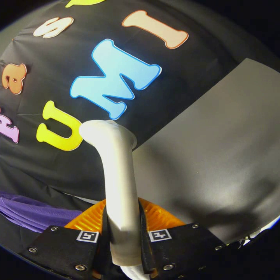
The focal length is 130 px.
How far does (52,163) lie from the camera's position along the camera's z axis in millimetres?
734

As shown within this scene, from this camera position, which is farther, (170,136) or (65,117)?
(65,117)

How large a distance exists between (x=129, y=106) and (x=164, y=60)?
0.30 metres

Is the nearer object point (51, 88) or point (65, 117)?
point (51, 88)

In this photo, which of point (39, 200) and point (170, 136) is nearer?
point (170, 136)

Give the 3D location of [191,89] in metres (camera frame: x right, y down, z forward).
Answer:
(0.255, -0.276, 0.531)

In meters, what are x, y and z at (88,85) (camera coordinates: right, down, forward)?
(-0.220, -0.289, 0.491)

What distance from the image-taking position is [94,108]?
0.57 meters

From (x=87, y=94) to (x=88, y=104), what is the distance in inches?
2.23

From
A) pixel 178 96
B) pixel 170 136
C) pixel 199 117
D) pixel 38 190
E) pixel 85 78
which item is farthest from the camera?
pixel 38 190

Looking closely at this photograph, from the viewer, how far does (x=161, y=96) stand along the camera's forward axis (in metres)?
0.55

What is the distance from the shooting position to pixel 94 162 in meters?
0.76

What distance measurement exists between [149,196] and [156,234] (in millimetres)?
181

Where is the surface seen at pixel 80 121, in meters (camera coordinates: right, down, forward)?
(-0.304, -0.116, 0.603)

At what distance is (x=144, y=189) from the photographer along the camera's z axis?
0.25 m

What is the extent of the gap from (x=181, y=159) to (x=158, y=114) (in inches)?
16.59

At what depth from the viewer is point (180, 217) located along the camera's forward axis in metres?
0.16

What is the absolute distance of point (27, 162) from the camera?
2.291ft

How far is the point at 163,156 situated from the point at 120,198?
17.8 centimetres

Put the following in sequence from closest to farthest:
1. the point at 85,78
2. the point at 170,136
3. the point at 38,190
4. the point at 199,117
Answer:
the point at 199,117, the point at 170,136, the point at 85,78, the point at 38,190

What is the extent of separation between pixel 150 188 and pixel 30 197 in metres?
1.10

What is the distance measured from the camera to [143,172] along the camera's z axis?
11.33 inches

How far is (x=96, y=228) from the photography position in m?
0.07
